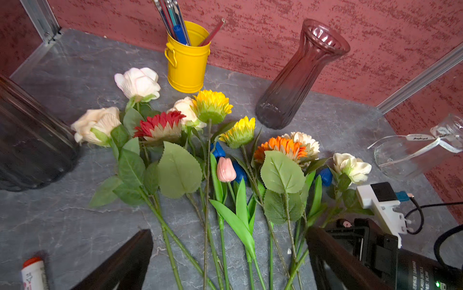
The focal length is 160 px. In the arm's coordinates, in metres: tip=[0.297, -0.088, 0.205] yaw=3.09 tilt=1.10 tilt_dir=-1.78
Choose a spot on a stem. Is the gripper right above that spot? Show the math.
Stem: at (158, 215)
Going straight down, the gripper lands at: (191, 254)
Offset right in the image ≈ -0.056 m
Offset up in the image ≈ 0.046 m
Image right, in the arm's axes = (cos(yaw), sin(yaw)) = (cos(3.09), sin(3.09)) = (-0.999, 0.052)
Image up, in the arm's axes = (-sin(yaw), cos(yaw)) = (-0.052, -0.999)
Move = offset right × image right + offset up × image up = -0.056 × (-0.999, 0.052) + 0.046 × (-0.052, -0.999) = (0.054, -0.049) m
Target = tip + move = (0.297, -0.088) + (0.054, -0.049) = (0.351, -0.137) m
Distance to move = √(0.054² + (-0.049)²) = 0.073 m
Lined up (within 0.02 m)? 0.073 ≥ 0.02, so no
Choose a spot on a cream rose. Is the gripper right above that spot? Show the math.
Cream rose: at (94, 126)
Going straight down, the gripper lands at: (191, 254)
Offset right in the image ≈ -0.174 m
Offset up in the image ≈ 0.152 m
Image right, in the arm's axes = (cos(yaw), sin(yaw)) = (cos(3.09), sin(3.09)) = (-0.999, 0.052)
Image up, in the arm's axes = (-sin(yaw), cos(yaw)) = (-0.052, -0.999)
Move = offset right × image right + offset up × image up = -0.174 × (-0.999, 0.052) + 0.152 × (-0.052, -0.999) = (0.166, -0.161) m
Target = tip + move = (0.297, -0.088) + (0.166, -0.161) = (0.463, -0.249) m
Distance to move = √(0.166² + (-0.161)²) = 0.231 m
Lined up (within 0.02 m)? 0.231 ≥ 0.02, so no
